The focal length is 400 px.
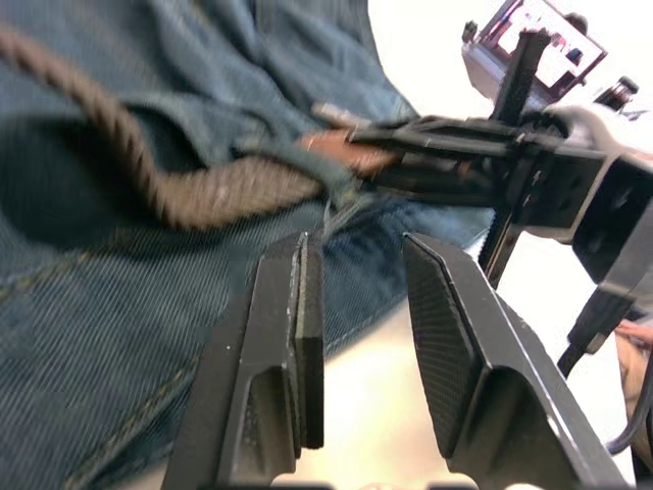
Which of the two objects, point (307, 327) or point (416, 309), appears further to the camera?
point (416, 309)

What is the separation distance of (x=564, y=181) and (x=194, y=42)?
7.24 inches

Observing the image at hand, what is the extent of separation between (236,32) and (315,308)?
229 mm

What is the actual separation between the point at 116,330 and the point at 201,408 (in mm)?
60

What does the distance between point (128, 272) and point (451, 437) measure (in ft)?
0.300

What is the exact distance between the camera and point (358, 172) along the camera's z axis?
156mm

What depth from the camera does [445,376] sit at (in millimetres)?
70

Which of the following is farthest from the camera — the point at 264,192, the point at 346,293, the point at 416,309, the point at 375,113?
the point at 375,113

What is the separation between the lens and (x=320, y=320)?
66 mm

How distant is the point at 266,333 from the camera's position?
6.3 cm

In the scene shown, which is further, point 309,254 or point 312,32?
point 312,32

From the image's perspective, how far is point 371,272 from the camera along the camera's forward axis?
184 mm

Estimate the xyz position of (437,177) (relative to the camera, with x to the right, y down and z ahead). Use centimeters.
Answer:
(4.9, -2.9, 17.5)

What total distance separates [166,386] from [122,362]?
1.2cm

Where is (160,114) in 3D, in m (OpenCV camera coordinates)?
(-0.058, -0.045, 0.139)

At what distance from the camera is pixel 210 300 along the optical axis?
121 millimetres

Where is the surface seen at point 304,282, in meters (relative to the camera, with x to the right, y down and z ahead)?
(-0.004, 0.007, 0.073)

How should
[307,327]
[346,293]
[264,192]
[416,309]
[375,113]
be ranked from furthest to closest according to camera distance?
[375,113]
[346,293]
[264,192]
[416,309]
[307,327]

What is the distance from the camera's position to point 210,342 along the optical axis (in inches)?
2.50

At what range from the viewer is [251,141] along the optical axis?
162 mm

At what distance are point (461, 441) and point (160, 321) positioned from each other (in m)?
0.081

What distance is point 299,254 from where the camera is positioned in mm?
80

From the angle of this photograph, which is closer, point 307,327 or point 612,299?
point 307,327
